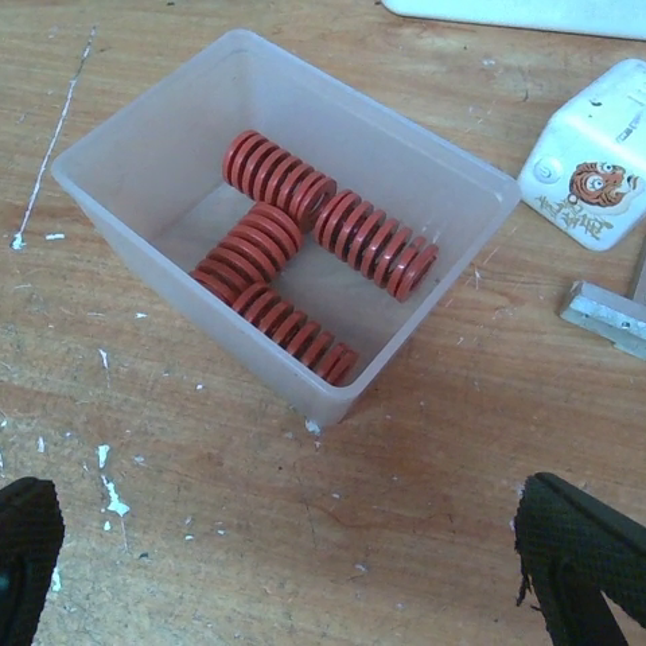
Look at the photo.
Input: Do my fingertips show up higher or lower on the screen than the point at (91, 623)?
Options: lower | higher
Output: higher
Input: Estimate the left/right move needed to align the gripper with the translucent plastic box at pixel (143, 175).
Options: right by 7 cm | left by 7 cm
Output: left by 7 cm
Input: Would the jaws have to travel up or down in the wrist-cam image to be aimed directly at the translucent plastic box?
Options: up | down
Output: up
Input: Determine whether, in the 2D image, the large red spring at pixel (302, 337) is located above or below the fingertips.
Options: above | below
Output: above
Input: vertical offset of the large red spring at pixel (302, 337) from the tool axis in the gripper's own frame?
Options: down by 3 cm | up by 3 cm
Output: down by 3 cm
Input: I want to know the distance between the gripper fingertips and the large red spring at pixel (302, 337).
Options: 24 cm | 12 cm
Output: 12 cm
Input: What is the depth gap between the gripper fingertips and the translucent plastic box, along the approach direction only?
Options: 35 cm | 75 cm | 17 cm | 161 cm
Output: 17 cm
